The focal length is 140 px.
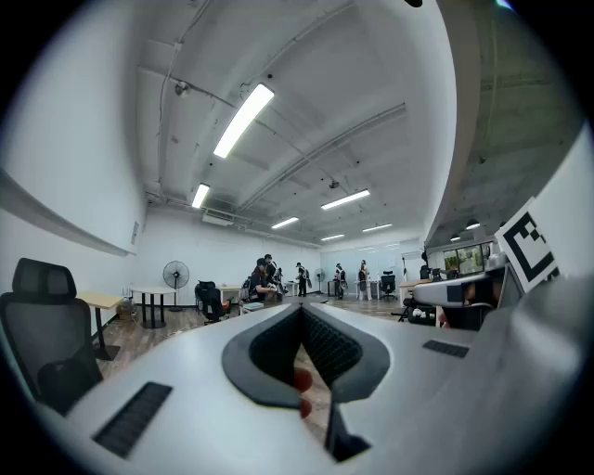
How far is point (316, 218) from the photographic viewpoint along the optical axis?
5.565 metres

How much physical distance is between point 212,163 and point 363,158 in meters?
3.065

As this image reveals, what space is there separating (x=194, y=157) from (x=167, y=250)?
2.736 metres

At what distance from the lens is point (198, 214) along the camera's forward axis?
3898 mm

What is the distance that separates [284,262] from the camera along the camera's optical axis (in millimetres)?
6131

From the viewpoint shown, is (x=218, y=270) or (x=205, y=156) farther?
(x=218, y=270)

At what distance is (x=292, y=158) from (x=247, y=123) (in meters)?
1.325

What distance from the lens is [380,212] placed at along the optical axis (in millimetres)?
5072

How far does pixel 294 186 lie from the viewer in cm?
347.0

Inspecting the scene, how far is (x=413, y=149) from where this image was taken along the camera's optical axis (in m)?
2.079

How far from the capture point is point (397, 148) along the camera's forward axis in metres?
2.143

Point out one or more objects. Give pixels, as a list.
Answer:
- chair (43, 324)

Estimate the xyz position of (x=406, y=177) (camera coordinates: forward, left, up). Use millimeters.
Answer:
(2933, -2784, 1489)

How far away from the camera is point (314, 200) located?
419.9cm

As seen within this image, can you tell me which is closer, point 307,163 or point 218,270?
point 307,163

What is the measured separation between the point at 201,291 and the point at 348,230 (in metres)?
5.637

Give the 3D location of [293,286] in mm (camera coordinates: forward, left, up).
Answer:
(5780, 161, -2166)
